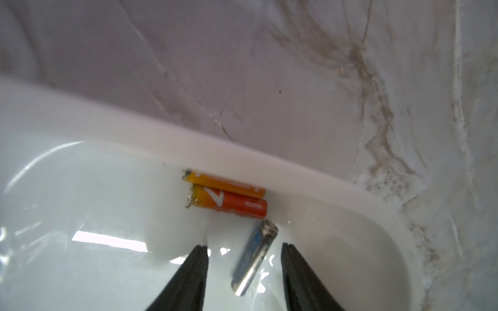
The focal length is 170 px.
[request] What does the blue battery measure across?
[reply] approx. 12 millimetres
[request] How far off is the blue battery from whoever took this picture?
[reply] approx. 109 millimetres
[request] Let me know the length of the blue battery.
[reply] approx. 48 millimetres
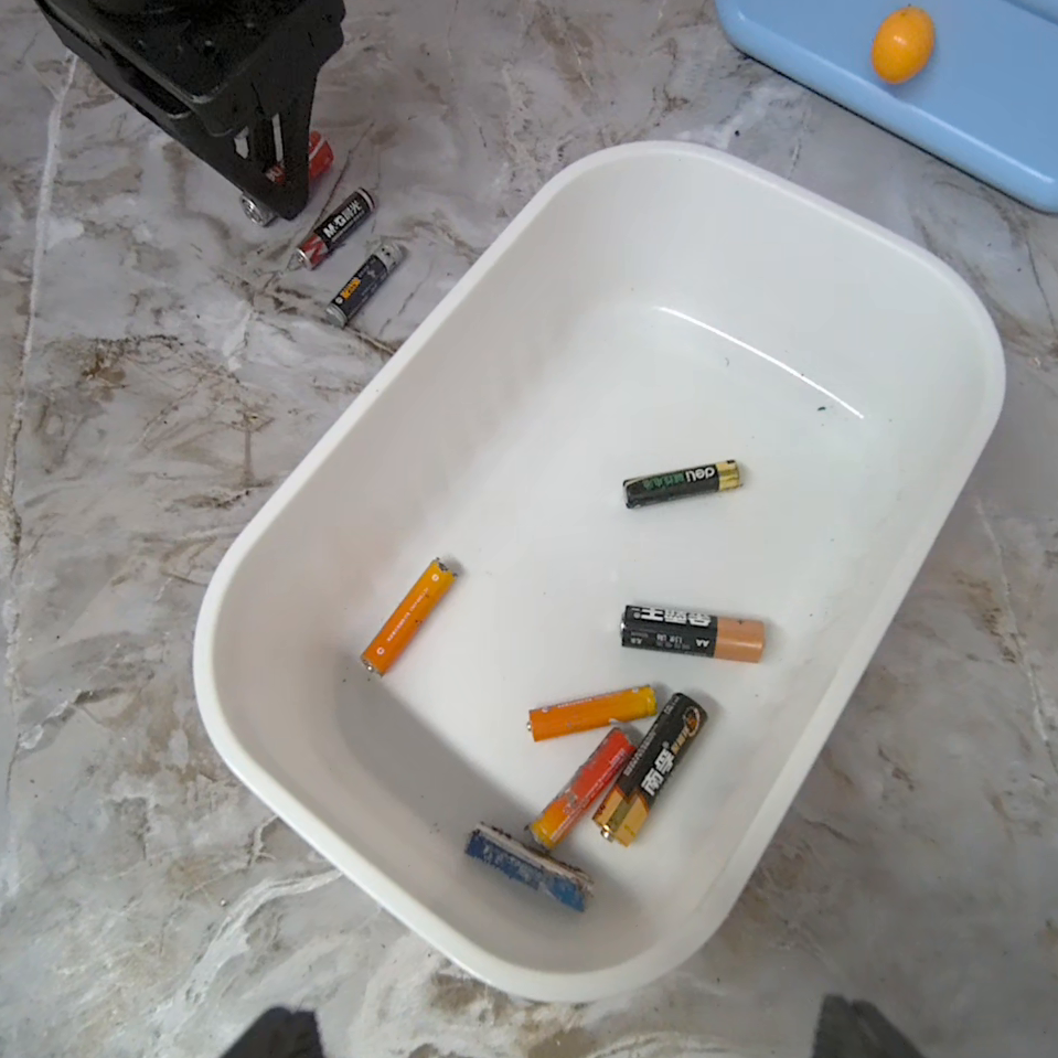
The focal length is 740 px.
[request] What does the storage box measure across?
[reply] approx. 165 millimetres
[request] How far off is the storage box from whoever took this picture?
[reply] approx. 310 millimetres
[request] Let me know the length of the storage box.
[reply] approx. 249 millimetres
